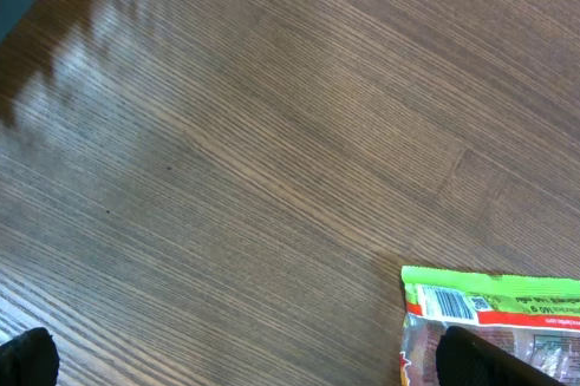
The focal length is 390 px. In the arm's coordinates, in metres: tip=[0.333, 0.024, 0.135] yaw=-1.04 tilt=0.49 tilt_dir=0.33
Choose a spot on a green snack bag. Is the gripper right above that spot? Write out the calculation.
Green snack bag: pixel (522, 311)
Spot straight below the gripper: (223, 272)
Error right in the image ≈ 0.207 m
Error up in the image ≈ -0.029 m
Image right, in the arm's axes = (cos(yaw), sin(yaw)) = (cos(-1.04), sin(-1.04)) = (0.506, -0.862)
Image up, in the arm's axes = (-sin(yaw), cos(yaw)) = (0.862, 0.506)
Move = error right × image right + error up × image up = 0.207 × (0.506, -0.862) + (-0.029) × (0.862, 0.506) = (0.080, -0.193) m
New position = tip + move = (0.333, 0.024) + (0.080, -0.193) = (0.413, -0.169) m
Distance to move = √(0.080² + (-0.193)²) = 0.209 m
Lined up (within 0.02 m)? 0.209 ≥ 0.02, so no
